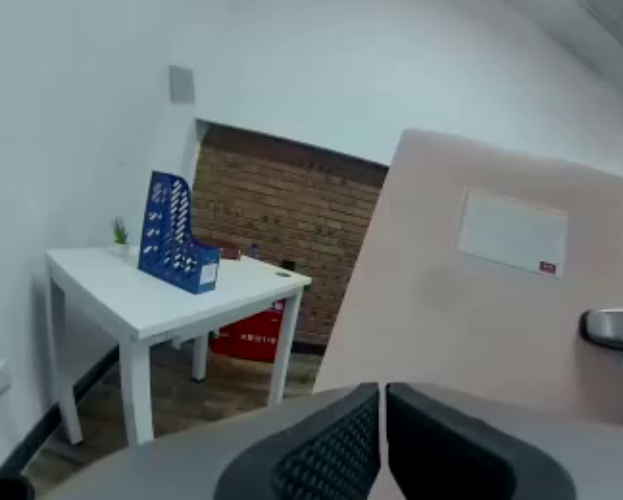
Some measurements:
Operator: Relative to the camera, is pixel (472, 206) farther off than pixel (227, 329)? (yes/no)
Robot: no
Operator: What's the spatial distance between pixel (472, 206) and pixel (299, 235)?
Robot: approximately 1.72 meters
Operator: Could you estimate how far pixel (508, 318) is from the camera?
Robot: approximately 0.17 meters
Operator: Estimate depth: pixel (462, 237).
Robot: approximately 0.20 meters
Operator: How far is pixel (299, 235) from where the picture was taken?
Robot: approximately 1.91 meters
